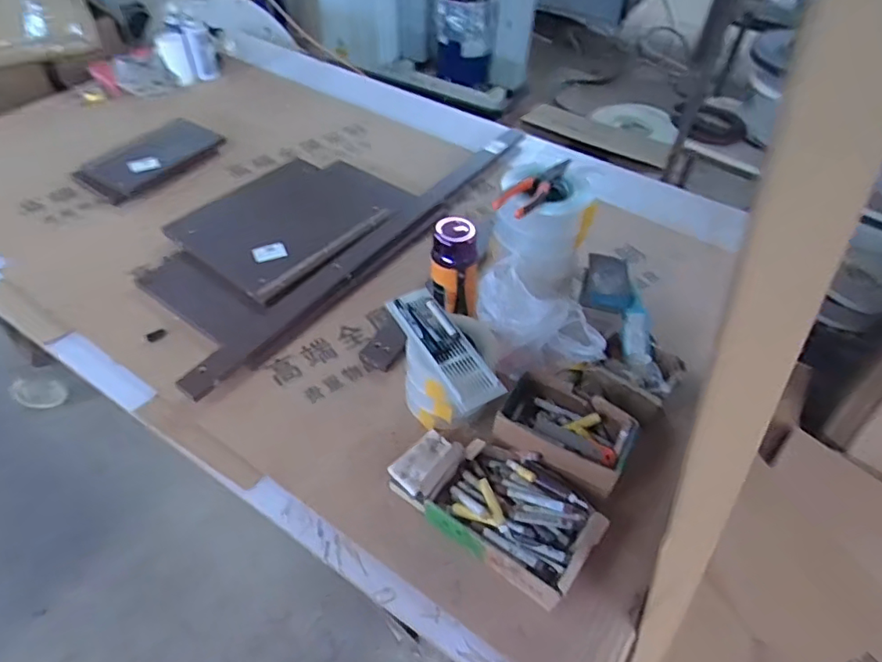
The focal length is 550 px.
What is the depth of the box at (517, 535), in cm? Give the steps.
Edge pixels: (448, 468), (581, 568)
Physical size ≈ 23.8 cm
Size in pixels = √((581 - 448)² + (568 - 468)²) = 166 px
Distance = focal length × physical size / size in pixels = 550 × 23.8 / 166 = 78.9 cm
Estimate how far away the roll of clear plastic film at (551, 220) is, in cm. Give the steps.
Edge pixels: (540, 163), (540, 296)
Physical size ≈ 21.6 cm
Size in pixels = 296 - 163 = 133 px
Distance = focal length × physical size / size in pixels = 550 × 21.6 / 133 = 89.3 cm
